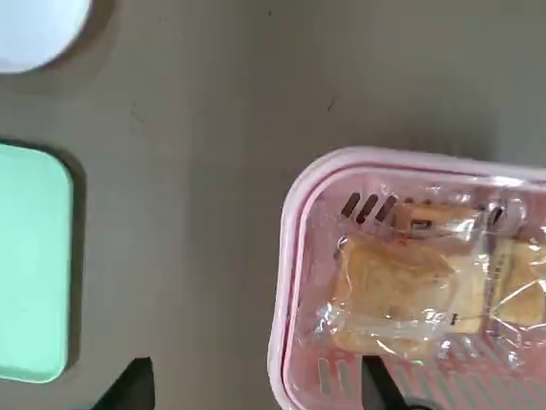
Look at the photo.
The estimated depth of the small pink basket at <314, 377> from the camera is 0.326 meters.
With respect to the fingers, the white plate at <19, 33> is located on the left.
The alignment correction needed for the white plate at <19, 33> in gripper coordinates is 0.237 meters left and 0.216 meters up.
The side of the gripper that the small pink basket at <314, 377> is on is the right.
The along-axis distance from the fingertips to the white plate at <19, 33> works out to 0.215 meters.
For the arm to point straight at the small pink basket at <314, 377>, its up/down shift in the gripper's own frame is 0.094 meters down.
